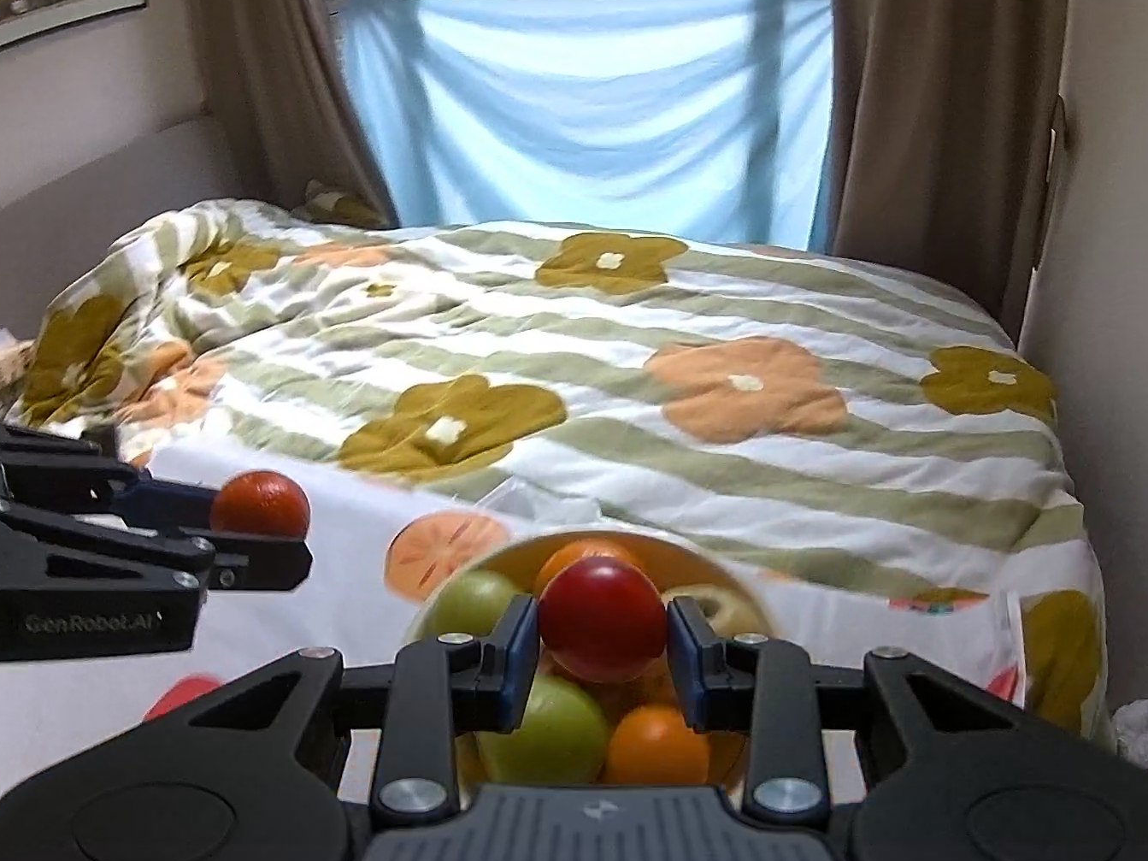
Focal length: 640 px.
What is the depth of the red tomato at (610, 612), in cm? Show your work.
Actual size ≈ 2.7 cm
Edges: (556, 658), (650, 580)
Apparent size = sqrt((650 - 556)^2 + (658 - 580)^2) = 122 px
Distance = focal length * actual size / apparent size = 640 * 2.7 / 122 = 14.2 cm
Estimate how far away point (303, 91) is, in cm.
143.5
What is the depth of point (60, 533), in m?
0.12
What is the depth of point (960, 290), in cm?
124.9
